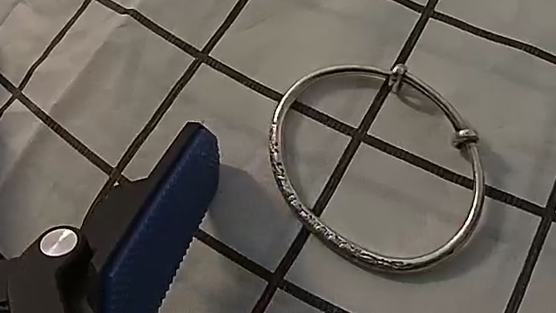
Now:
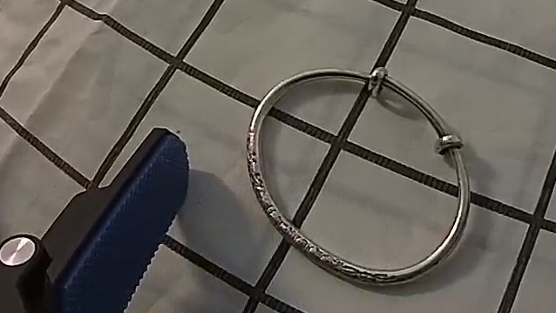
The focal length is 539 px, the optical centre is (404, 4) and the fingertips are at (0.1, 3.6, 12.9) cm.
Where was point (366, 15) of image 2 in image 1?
[384, 14]
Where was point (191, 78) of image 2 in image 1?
[216, 71]
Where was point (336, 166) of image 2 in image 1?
[356, 158]
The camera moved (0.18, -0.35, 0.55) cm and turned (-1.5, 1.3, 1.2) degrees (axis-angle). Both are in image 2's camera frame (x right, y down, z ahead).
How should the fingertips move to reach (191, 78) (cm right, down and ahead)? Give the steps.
Same point in image 1: (216, 71)
Lens distortion: large, but it mostly cancels out here
With the camera's turn undone = (216, 71) rotated by (1.5, -1.3, -1.2) degrees = (204, 61)
Shift in y = 61 - 78 = -17 px
Pixels from centre = 61 - 4 = 57 px
Depth = (focal length * move down - pixels from centre * move ahead) / shift = (539 * (-0.35) - 57 * 0.55) / (-17) = (-188.65 - 31.35) / (-17) = -220 / (-17) = 12.9 cm
Right of the camera: about -5.4 cm
Down from the camera: about 1.9 cm
From the fingertips = (right, down, depth) - fingertips = (-5.4, 1.9, 12.9) - (0.1, 3.6, 12.9) = (-5.5, -1.7, 0.0) cm
Would the fingertips close on that exact spot? no
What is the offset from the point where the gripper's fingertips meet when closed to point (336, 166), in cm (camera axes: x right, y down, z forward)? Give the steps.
Same point in image 1: (356, 158)
Lens distortion: small
With the camera's turn undone = (356, 158) rotated by (1.5, -1.3, -1.2) degrees = (347, 144)
Shift in y = 144 - 166 = -22 px
Pixels from centre = 144 - 4 = 140 px
Depth = (focal length * move down - pixels from centre * move ahead) / shift = (539 * (-0.35) - 140 * 0.55) / (-22) = (-188.65 - 77) / (-22) = -265.65 / (-22) = 12.1 cm
Right of the camera: about -1.6 cm
Down from the camera: about 3.8 cm
From the fingertips = (right, down, depth) - fingertips = (-1.6, 3.8, 12.1) - (0.1, 3.6, 12.9) = (-1.7, 0.2, -0.8) cm
Would the fingertips close on that exact spot? yes
